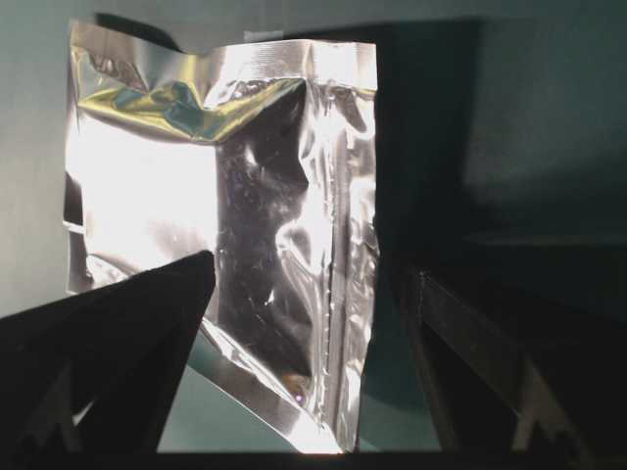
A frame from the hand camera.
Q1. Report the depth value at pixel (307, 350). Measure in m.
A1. Roughly 0.187 metres.

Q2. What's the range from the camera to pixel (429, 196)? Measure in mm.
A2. Roughly 154 millimetres.

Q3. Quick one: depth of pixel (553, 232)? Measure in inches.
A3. Roughly 5.3 inches.

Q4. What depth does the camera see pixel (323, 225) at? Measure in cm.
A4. Roughly 16.9 centimetres.

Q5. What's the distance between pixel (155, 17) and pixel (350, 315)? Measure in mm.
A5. Roughly 126 millimetres.

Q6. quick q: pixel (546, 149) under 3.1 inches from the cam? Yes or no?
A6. No.

